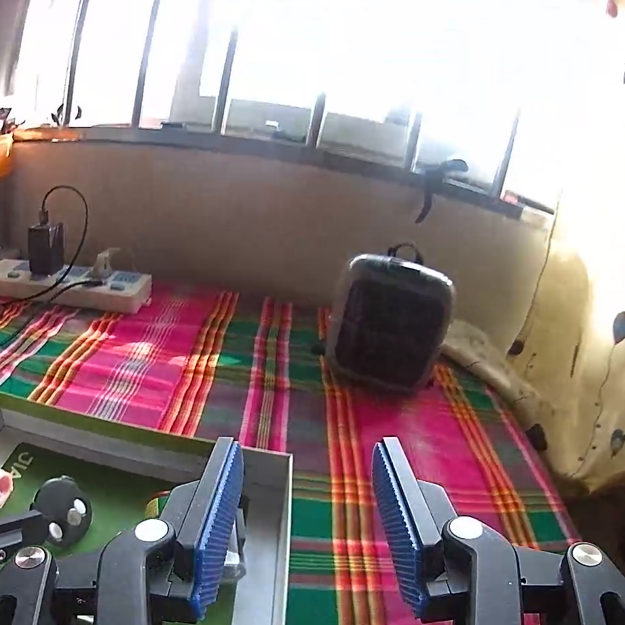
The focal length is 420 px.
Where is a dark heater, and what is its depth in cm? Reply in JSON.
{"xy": [394, 307], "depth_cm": 39.9}
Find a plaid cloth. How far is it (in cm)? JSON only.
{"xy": [202, 362], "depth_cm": 42.0}
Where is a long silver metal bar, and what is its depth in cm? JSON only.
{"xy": [217, 126], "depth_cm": 53.8}
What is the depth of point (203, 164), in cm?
55.4
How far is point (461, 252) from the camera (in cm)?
57.2
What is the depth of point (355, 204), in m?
0.56
